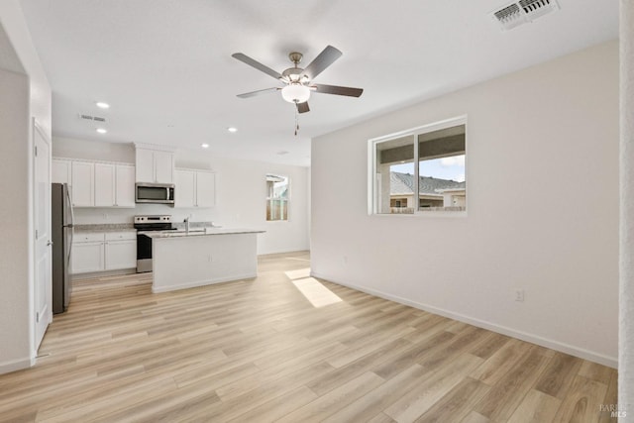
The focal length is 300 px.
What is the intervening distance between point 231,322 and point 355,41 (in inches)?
121

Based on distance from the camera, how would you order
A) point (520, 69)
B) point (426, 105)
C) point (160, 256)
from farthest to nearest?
1. point (160, 256)
2. point (426, 105)
3. point (520, 69)

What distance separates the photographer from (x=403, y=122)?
4.05 m

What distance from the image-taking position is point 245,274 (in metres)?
5.44

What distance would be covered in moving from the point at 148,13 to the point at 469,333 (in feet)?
13.0

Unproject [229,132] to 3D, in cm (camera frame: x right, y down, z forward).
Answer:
(-154, -139, 530)

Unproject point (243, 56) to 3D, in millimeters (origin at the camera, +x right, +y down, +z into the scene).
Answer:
(-552, -1157, 2264)

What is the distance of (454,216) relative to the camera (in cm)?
350

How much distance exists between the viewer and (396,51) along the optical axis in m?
2.67

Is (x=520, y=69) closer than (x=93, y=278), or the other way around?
(x=520, y=69)

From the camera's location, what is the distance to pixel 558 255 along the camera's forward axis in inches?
108

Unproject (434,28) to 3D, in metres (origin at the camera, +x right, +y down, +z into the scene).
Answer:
(0.91, -1.42, 2.35)

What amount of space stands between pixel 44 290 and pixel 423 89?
14.9 feet

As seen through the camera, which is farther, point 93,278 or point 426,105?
point 93,278

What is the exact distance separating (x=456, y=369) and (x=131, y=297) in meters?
4.17

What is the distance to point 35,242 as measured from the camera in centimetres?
258

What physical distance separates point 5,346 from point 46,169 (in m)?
1.70

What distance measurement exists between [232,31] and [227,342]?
8.93 feet

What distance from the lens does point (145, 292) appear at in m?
4.52

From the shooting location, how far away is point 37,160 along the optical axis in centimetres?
269

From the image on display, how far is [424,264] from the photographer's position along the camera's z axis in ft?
12.5

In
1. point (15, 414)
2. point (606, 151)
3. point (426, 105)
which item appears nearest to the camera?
point (15, 414)
